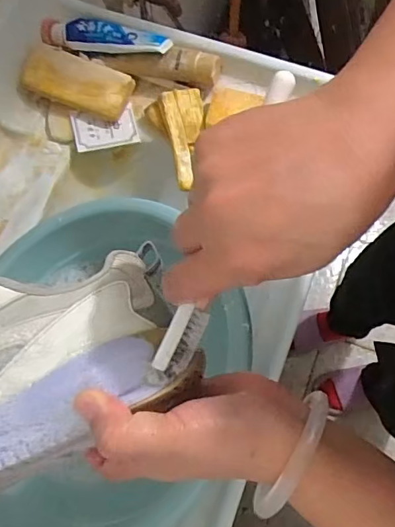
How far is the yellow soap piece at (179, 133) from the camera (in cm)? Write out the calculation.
Edge pixels: (164, 92), (189, 190)
Physical size: about 13.0 cm
Size in pixels = sqrt((189 - 164)^2 + (190 - 92)^2) = 101 px
Focal length: about 480 px
Depth = focal length * physical size / size in pixels = 480 * 13.0 / 101 = 61.8 cm
